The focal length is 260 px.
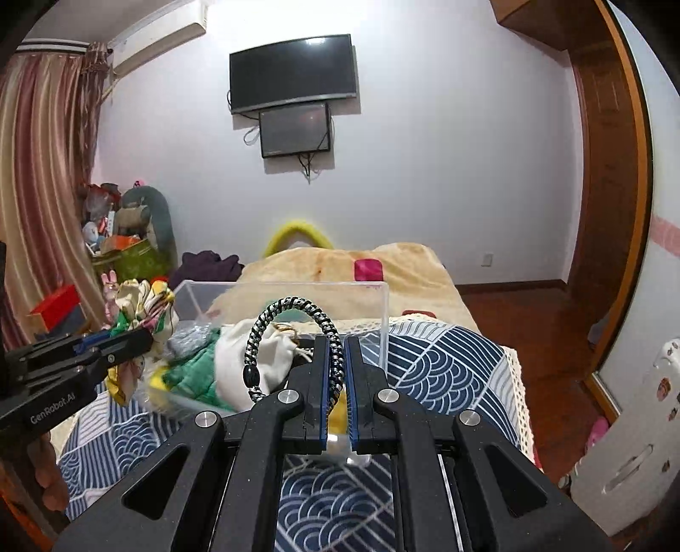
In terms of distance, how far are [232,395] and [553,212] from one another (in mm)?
2174

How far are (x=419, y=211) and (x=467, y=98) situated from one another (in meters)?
0.824

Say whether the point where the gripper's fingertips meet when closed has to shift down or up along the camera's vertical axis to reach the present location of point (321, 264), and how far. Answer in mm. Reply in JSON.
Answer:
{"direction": "up", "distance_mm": 91}

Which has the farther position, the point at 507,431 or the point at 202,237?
the point at 202,237

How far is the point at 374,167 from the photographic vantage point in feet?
4.585

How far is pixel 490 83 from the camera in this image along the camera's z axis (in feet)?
3.498

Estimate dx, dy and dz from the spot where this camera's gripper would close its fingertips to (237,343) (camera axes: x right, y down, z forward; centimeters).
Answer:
(-7.1, 0.8, 5.2)

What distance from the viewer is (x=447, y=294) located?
0.700 meters

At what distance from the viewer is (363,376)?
92 millimetres

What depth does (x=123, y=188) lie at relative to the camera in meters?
1.461

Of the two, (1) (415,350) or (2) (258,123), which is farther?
(2) (258,123)

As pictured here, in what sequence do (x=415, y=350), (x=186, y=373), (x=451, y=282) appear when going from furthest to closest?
(x=451, y=282) → (x=415, y=350) → (x=186, y=373)

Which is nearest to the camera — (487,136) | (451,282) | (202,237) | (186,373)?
(186,373)

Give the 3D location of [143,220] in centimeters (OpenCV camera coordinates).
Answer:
(-125.2, -41.1, 138.1)

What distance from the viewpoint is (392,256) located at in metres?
0.806

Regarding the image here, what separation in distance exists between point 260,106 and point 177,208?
886 millimetres

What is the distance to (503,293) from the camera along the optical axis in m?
1.671

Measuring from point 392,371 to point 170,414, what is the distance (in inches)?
8.98

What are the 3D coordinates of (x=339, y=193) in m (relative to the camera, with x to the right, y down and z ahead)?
(0.040, -0.522, 1.480)

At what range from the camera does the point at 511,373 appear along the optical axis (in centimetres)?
23.7

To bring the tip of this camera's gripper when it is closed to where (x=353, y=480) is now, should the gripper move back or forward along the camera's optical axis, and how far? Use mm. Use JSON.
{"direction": "forward", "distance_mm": 33}

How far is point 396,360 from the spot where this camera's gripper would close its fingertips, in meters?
0.143

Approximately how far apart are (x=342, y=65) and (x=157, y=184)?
1.441 m

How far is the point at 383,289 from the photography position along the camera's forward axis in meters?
0.249

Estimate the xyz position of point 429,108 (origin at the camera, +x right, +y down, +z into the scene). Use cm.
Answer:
(56.0, -101.1, 120.8)

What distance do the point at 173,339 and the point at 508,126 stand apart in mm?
1912

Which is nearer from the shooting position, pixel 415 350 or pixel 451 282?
pixel 415 350
